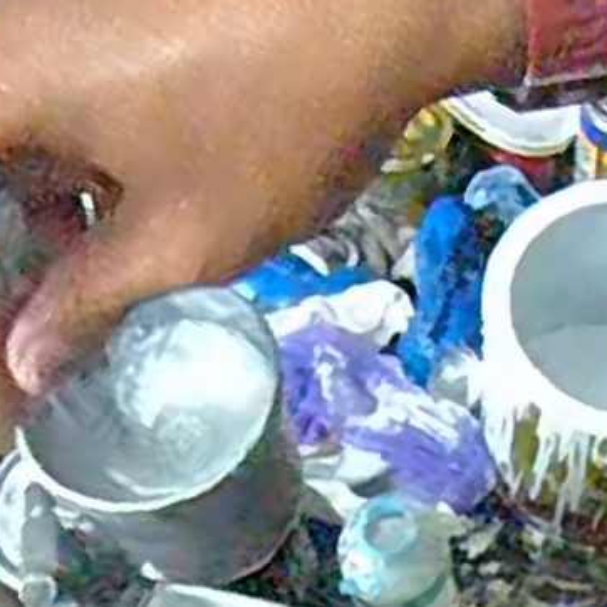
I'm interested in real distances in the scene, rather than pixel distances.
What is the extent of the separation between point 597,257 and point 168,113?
2.034 feet

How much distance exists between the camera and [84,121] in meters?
0.25

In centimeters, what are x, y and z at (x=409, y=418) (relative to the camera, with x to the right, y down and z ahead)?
(7.1, 7.6, 82.7)

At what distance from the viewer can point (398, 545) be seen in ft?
2.19

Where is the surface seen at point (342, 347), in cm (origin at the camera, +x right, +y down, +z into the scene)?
(2.8, 3.0, 86.0)

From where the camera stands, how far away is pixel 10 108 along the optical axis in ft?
0.82

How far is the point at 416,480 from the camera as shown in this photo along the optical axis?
0.81m

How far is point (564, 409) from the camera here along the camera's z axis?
0.67 metres

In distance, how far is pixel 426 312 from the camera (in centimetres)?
86.6

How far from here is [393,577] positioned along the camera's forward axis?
666 millimetres

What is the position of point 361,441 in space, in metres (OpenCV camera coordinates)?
(0.039, 0.090, 0.818)

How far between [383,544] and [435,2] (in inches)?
18.69

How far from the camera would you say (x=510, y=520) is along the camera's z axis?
849mm

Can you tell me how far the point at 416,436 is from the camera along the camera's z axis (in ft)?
2.69

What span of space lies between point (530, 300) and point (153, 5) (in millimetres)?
689
